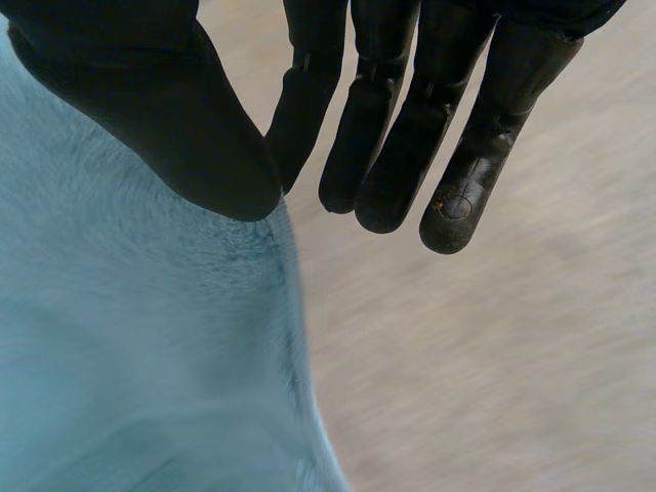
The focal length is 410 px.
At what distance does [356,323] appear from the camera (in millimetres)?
289
